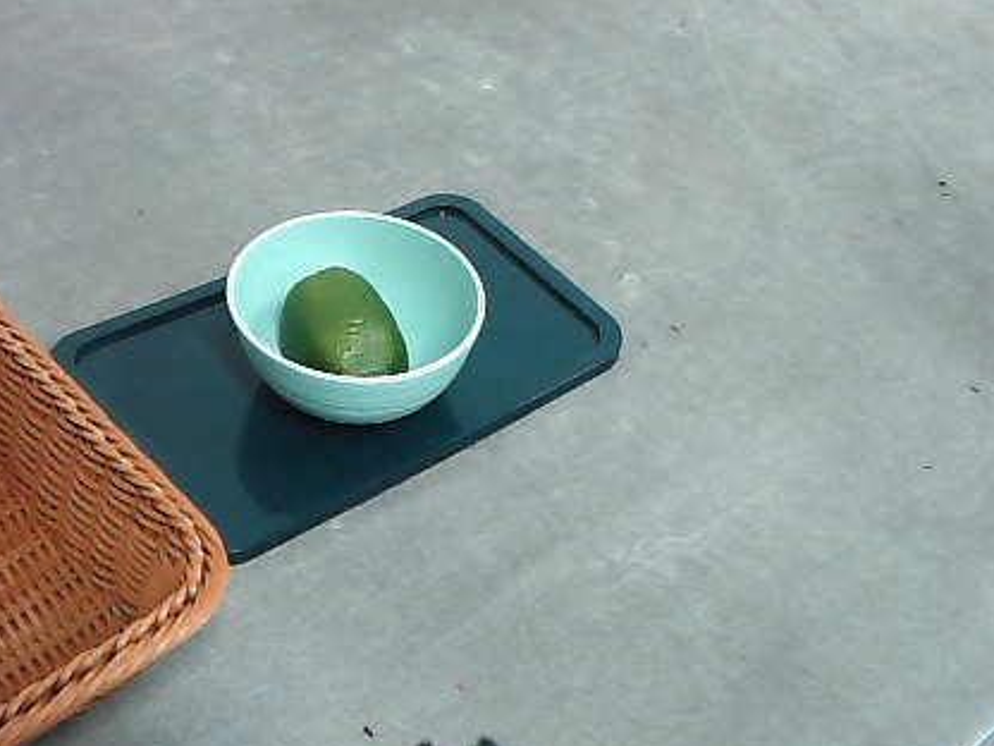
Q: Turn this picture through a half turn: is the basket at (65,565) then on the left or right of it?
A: right
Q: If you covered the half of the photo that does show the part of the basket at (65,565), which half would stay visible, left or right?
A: right
